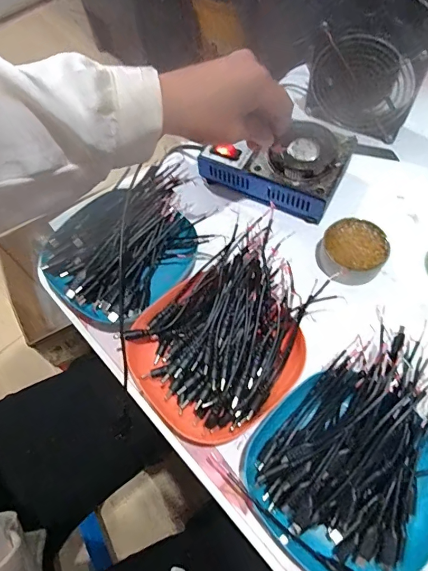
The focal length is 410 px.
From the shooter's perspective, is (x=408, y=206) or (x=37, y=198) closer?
(x=37, y=198)

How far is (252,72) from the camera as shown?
1.060ft

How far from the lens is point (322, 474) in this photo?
312 millimetres

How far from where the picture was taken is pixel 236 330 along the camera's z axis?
36.2cm

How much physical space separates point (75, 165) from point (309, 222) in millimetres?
247

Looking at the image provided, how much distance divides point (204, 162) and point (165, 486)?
24.98 inches

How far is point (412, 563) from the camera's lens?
0.28 meters

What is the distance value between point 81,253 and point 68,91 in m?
0.16

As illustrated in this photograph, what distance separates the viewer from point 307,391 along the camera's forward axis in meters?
0.35

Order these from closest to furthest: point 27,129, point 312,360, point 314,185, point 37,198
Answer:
point 27,129 < point 37,198 < point 312,360 < point 314,185

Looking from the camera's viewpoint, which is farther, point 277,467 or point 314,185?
point 314,185

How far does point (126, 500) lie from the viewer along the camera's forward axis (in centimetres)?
79.4

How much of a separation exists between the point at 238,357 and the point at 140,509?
59.2cm

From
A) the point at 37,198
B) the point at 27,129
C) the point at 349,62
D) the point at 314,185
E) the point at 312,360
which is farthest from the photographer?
the point at 349,62

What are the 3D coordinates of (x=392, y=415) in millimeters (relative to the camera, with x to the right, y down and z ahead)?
(135, 99, 312)

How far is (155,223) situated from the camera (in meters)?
0.42

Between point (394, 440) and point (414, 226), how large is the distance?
240 millimetres

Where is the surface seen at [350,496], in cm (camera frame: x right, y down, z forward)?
(10.1, 15.6, 30.6)

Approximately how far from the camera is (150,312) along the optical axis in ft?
1.25

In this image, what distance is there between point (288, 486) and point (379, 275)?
222 millimetres

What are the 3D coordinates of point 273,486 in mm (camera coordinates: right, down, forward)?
(46, 154, 317)

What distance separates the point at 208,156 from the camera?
45.1 centimetres
